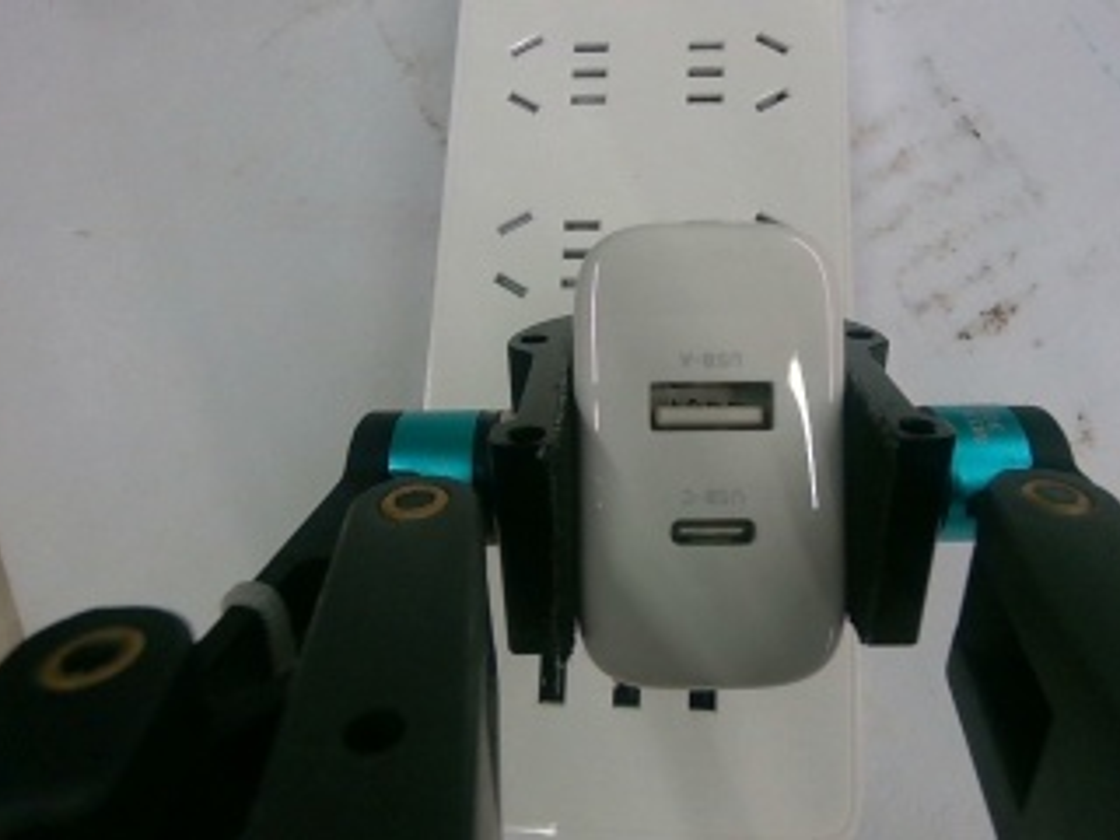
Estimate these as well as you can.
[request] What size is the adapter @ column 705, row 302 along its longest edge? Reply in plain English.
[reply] Along its longest axis, the adapter @ column 705, row 302 measures 5.9 cm.
